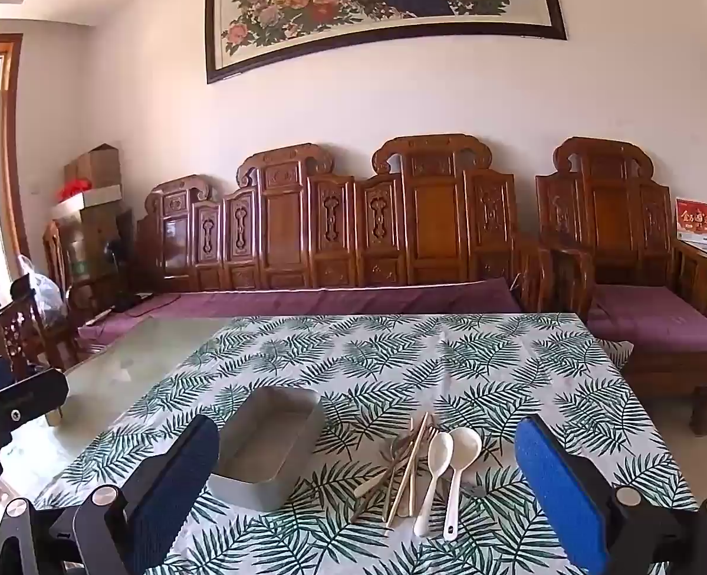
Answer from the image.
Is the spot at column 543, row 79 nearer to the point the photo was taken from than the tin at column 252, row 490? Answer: No
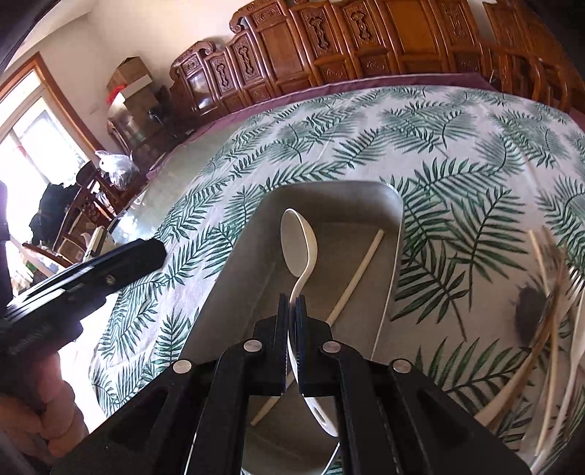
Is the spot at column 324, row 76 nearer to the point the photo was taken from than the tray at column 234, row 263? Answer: No
